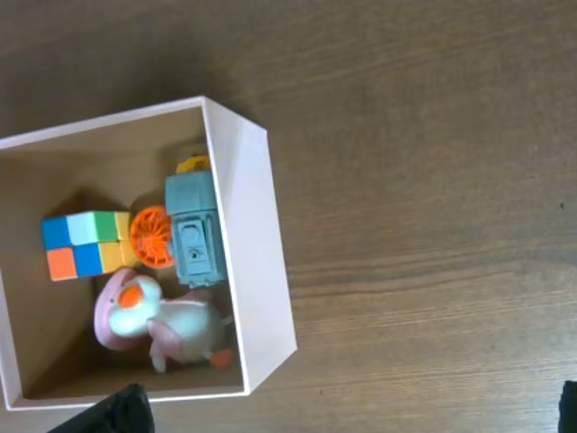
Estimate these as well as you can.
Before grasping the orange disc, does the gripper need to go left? yes
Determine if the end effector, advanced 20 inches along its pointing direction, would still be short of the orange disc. no
